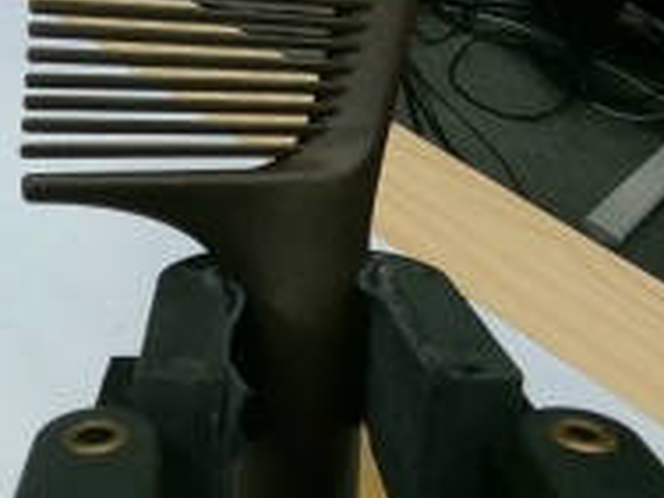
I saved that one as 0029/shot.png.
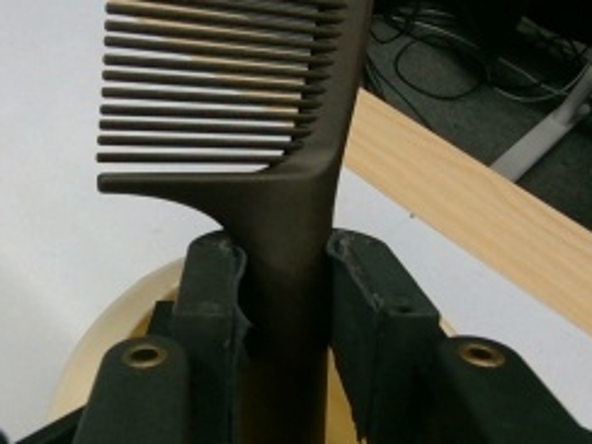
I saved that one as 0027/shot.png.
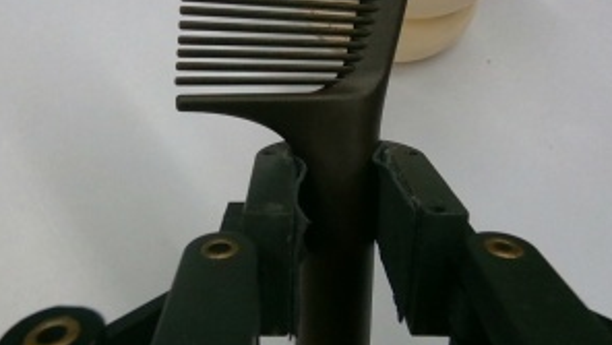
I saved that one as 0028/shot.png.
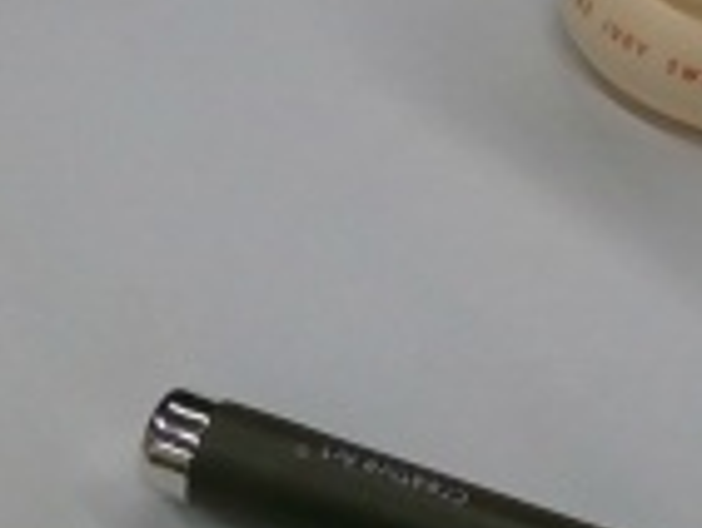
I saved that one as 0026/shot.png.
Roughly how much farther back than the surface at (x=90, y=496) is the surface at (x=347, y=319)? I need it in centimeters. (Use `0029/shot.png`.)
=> 3.9
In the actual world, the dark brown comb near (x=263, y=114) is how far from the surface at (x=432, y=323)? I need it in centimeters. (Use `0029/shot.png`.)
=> 3.3
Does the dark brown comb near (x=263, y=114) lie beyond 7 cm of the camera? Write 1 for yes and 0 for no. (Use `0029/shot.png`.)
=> 1
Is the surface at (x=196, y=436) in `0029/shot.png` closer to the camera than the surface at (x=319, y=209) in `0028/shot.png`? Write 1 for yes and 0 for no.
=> 1
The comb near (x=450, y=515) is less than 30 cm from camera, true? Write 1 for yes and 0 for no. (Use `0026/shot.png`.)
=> 1
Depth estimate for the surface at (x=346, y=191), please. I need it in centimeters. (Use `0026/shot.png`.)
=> 25.3
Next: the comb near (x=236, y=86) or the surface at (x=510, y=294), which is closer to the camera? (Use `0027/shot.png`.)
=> comb near (x=236, y=86)
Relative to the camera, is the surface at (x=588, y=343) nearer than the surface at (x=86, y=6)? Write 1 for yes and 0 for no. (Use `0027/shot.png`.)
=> 1
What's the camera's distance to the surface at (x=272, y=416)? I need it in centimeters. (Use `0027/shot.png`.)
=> 10.0
